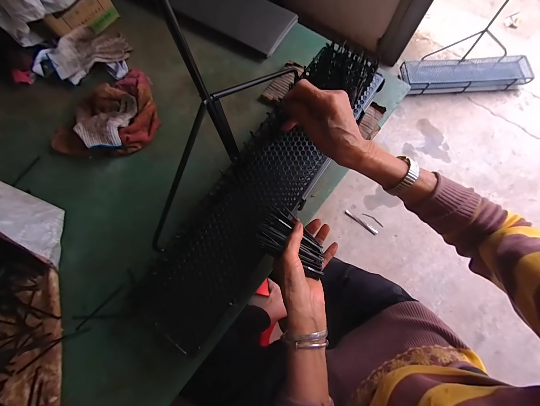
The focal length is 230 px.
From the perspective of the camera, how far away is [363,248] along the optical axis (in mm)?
1081

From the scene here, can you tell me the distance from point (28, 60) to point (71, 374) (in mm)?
712

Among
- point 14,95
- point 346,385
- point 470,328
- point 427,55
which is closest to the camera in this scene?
point 346,385

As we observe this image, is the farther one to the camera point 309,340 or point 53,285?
point 53,285

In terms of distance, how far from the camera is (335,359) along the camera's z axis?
39.3cm

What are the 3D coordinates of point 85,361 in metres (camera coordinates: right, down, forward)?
(-0.342, 0.294, 0.425)

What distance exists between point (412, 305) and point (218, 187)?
0.413 m

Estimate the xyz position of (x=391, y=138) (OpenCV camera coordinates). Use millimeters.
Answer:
(654, -345, 1231)

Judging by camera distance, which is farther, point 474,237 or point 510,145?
point 510,145

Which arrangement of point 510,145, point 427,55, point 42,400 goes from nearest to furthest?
point 42,400 → point 510,145 → point 427,55

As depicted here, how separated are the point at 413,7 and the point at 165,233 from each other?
56.03 inches

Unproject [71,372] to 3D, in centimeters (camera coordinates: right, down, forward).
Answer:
(-36.4, 30.9, 42.0)

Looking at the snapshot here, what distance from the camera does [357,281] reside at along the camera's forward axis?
1.589 ft

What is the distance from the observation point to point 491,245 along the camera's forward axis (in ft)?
0.937

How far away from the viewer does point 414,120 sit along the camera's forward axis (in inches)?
48.23

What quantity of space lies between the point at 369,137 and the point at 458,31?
1.660m

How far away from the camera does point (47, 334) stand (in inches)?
16.41

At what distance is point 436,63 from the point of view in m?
1.247

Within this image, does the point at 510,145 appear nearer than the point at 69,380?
No

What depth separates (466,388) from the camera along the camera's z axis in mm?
228

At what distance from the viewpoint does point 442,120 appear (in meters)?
1.224

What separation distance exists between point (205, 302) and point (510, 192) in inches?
61.35

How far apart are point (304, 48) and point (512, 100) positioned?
1.417 meters
